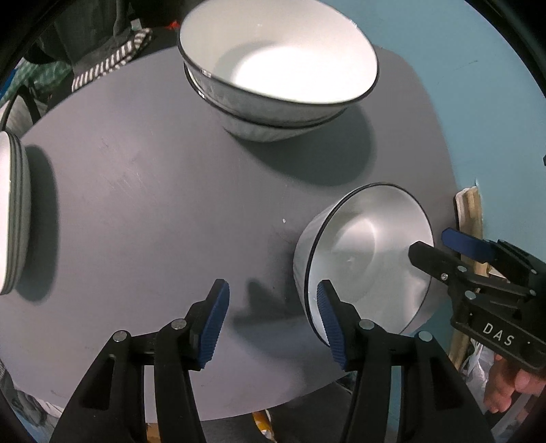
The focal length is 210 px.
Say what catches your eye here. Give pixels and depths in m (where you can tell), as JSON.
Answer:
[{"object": "wooden strip", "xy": [468, 218]}, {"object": "grey table", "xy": [153, 204], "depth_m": 0.141}, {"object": "blue wall", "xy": [461, 68]}]

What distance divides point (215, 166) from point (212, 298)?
0.099 m

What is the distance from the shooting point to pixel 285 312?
0.547 ft

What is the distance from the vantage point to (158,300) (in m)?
0.144

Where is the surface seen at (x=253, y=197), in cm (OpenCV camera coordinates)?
(-1.3, -2.4, 15.7)

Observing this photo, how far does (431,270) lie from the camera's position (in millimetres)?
106

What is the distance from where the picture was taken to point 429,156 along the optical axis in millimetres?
198

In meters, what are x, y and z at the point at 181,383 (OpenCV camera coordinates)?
(-0.026, 0.045, 0.045)

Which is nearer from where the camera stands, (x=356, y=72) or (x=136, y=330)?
(x=356, y=72)

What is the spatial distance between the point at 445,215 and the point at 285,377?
0.904 feet

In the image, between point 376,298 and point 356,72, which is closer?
point 356,72

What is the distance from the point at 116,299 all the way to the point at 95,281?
0.026m

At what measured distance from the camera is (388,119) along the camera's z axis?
0.183 m

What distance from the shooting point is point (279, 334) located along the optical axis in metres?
0.167

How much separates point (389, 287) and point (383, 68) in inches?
10.40

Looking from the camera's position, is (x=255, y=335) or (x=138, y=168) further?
(x=255, y=335)

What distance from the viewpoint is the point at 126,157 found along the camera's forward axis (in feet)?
0.439

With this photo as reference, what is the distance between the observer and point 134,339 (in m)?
0.064
